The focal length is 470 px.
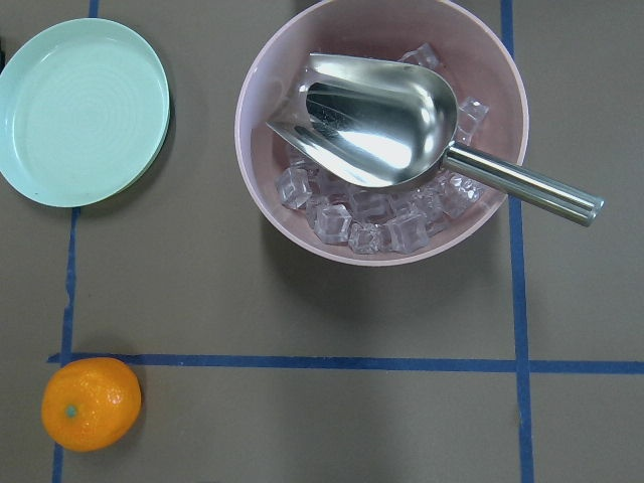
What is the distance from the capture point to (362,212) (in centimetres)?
35.9

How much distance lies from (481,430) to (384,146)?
9.42 inches

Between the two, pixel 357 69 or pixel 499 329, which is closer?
pixel 357 69

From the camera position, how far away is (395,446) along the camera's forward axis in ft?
1.249

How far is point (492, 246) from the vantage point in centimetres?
39.1

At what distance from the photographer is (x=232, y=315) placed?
413 millimetres

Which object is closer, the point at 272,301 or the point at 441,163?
the point at 441,163

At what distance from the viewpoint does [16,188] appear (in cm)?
43.8

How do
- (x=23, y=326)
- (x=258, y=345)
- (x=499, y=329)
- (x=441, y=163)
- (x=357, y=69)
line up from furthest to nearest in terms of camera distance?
(x=23, y=326), (x=258, y=345), (x=499, y=329), (x=357, y=69), (x=441, y=163)

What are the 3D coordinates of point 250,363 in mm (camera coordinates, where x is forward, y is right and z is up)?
(405, -64, -108)

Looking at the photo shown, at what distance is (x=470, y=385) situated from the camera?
0.379 meters

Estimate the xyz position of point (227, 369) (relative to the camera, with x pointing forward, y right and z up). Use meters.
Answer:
(0.407, -0.083, -0.114)

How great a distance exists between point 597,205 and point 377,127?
0.484 ft

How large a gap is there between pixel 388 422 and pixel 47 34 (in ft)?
1.598

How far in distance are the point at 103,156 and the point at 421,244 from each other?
31.3 centimetres

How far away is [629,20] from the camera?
15.76 inches

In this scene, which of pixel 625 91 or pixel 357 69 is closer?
pixel 357 69

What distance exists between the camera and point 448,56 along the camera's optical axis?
1.191 feet

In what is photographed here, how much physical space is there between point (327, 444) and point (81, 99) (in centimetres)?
39.9

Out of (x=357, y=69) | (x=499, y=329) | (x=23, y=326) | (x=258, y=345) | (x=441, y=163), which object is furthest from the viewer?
(x=23, y=326)

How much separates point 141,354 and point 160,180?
161 millimetres

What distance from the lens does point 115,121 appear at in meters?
0.450

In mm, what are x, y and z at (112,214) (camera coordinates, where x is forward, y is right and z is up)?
(441, -200, 24)
